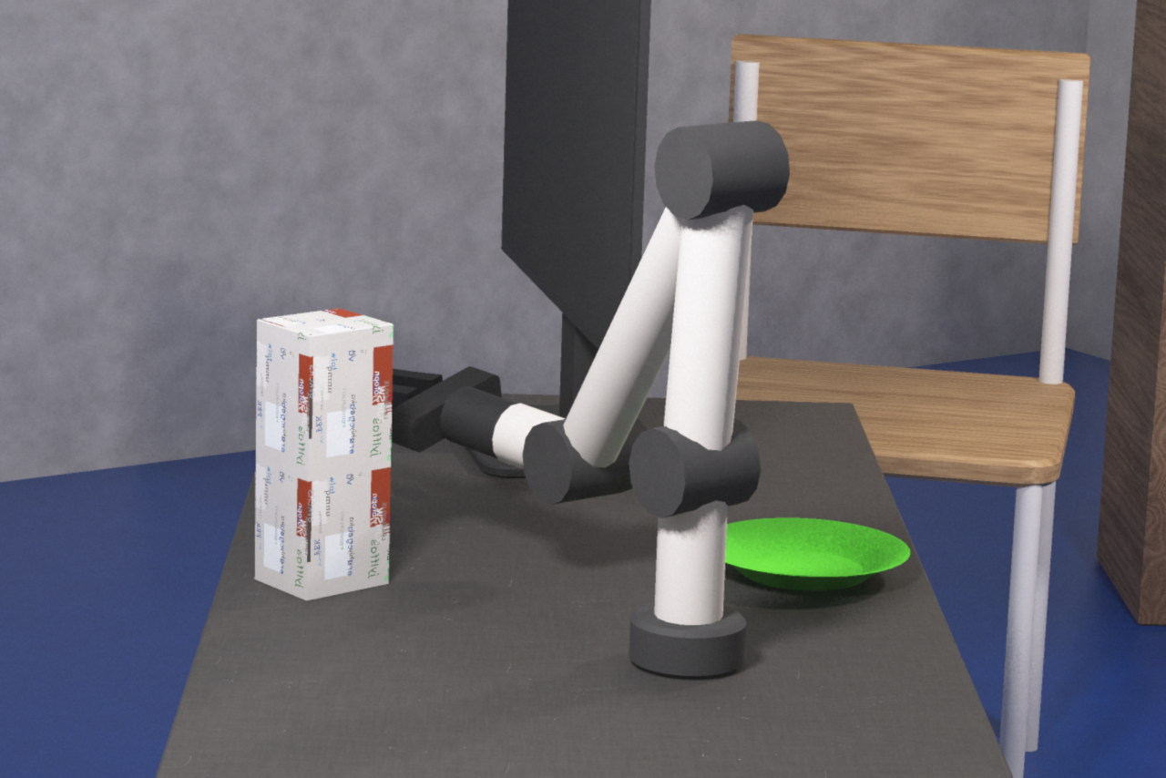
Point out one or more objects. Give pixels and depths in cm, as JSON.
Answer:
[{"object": "monitor", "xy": [575, 168], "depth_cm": 267.5}, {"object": "plate", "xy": [810, 552], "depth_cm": 246.5}]

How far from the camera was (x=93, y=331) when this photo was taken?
4.94 meters

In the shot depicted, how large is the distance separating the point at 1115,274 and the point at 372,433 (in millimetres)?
3843

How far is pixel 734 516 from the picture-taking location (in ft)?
8.45

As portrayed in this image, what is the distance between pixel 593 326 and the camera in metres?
2.62

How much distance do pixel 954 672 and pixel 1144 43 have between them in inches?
94.06

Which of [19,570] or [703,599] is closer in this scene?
[703,599]

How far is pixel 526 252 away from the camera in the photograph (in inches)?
113.71

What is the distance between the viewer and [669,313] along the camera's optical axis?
2194 millimetres

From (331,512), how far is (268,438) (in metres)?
0.07

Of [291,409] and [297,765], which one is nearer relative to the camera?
[297,765]

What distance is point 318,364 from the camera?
2276 mm

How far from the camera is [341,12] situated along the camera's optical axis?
5.07 m

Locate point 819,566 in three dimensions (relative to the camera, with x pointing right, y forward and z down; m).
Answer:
(0.182, 2.430, 0.136)

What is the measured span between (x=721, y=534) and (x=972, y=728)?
22.0 cm

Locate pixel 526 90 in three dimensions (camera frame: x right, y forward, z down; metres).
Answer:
(-0.051, 2.875, -0.271)

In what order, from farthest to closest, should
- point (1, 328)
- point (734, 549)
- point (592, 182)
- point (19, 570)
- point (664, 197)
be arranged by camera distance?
point (1, 328) > point (19, 570) > point (592, 182) > point (734, 549) > point (664, 197)

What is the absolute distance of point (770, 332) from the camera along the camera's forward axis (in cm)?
569.6
